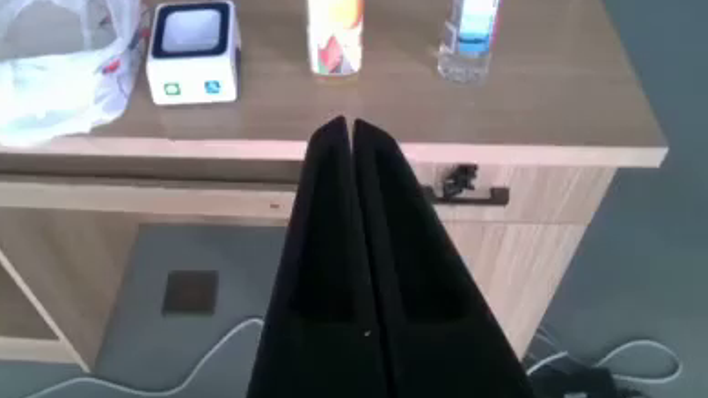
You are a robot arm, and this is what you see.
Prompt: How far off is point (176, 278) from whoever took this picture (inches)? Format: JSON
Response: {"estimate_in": 50}

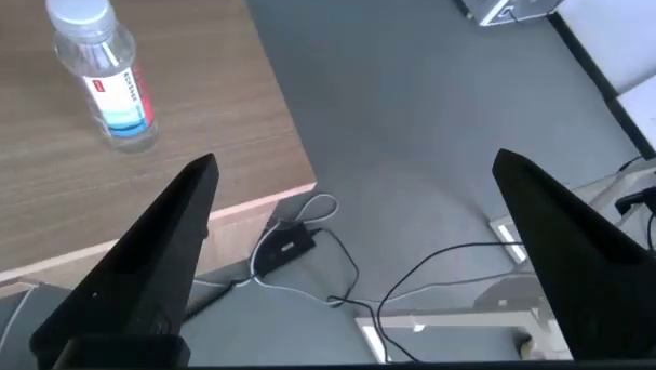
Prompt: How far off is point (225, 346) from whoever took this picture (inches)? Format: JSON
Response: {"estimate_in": 42}

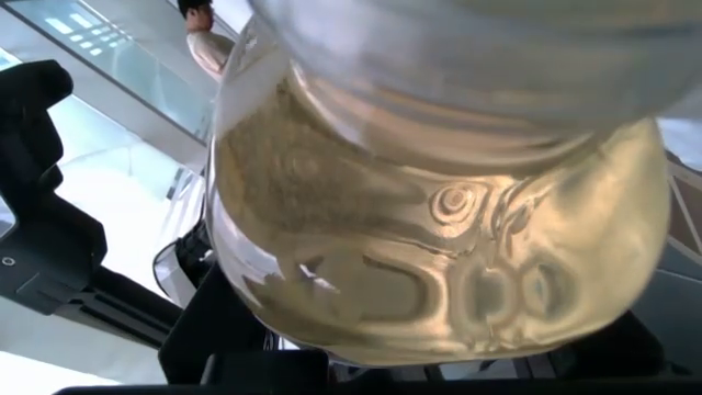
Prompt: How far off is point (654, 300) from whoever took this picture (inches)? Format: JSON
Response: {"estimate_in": 39}

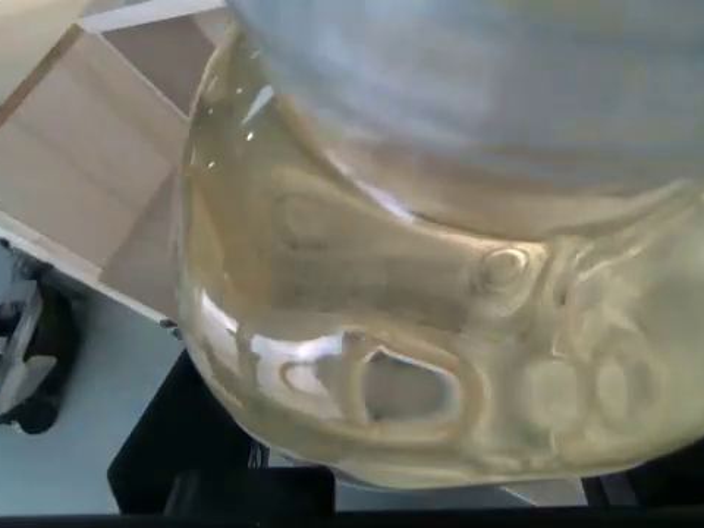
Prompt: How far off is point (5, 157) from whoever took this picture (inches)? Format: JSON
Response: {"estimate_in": 28}

